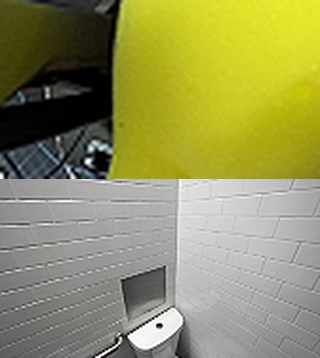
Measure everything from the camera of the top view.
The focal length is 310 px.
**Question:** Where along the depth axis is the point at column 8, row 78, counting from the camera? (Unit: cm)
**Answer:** 12.9

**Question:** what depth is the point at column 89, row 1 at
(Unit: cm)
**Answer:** 48.3

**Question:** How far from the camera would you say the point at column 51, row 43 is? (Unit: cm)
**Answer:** 14.1

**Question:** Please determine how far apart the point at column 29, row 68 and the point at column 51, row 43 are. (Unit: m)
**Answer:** 0.014

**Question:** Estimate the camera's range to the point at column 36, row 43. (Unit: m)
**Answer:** 0.134

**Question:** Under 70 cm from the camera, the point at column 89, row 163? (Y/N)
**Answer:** Y

